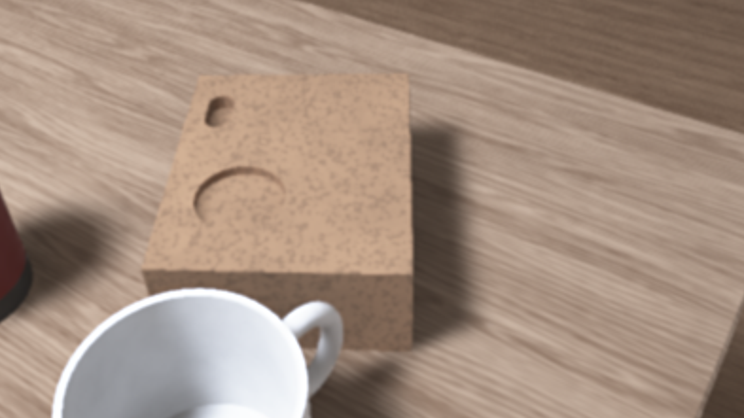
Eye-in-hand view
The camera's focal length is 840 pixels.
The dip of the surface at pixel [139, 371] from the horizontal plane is 87°.
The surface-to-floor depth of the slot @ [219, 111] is 9 mm.
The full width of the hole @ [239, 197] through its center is 47 mm.
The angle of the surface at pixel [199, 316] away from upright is 1°.
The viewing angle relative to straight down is 45°.
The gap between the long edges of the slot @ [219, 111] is 15 mm.
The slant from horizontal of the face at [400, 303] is 90°.
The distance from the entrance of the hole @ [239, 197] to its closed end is 6 mm.
